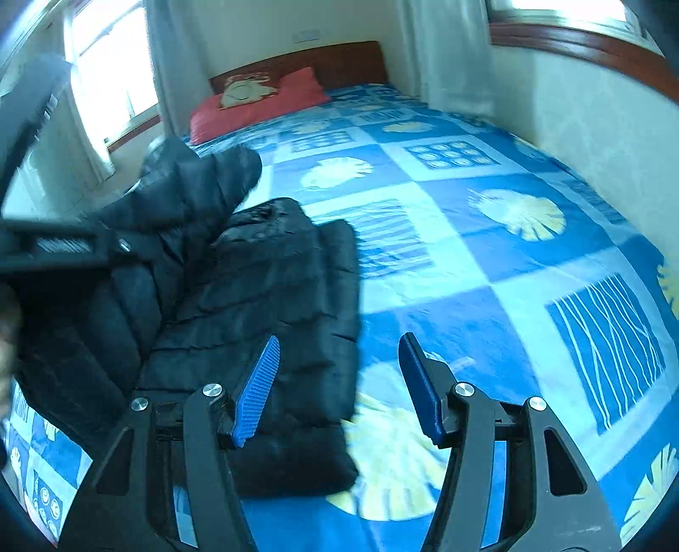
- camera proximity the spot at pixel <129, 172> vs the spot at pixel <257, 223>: the spot at pixel <257, 223>
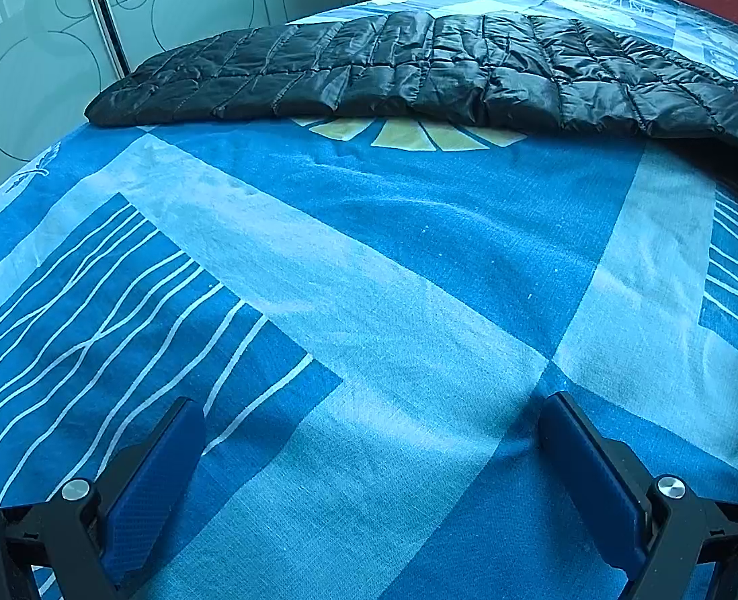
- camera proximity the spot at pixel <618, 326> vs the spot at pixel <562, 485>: the spot at pixel <562, 485>
